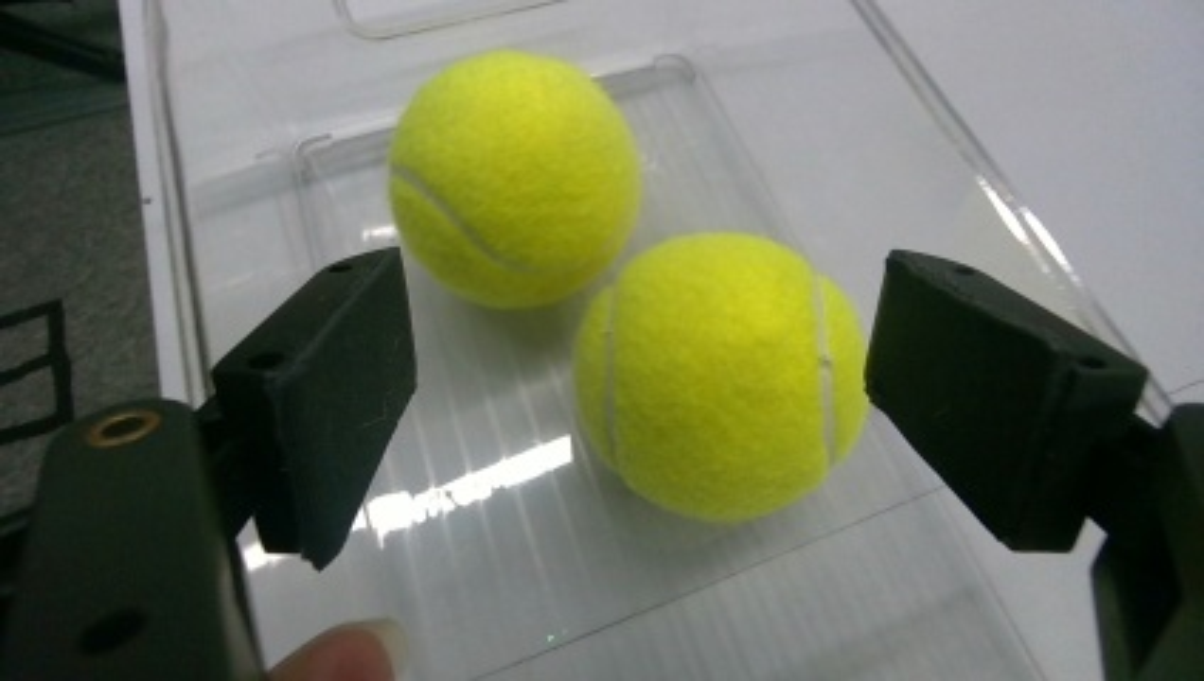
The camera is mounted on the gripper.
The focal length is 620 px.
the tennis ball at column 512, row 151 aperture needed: 6.2 centimeters.
